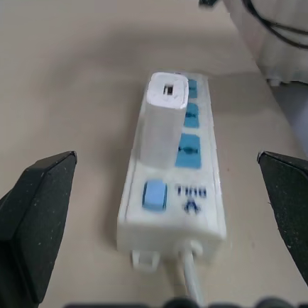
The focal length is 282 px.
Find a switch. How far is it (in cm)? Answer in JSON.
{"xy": [154, 194], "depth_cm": 15.3}
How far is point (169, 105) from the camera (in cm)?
13.9
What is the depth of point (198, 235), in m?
0.142
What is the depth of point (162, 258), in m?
0.158
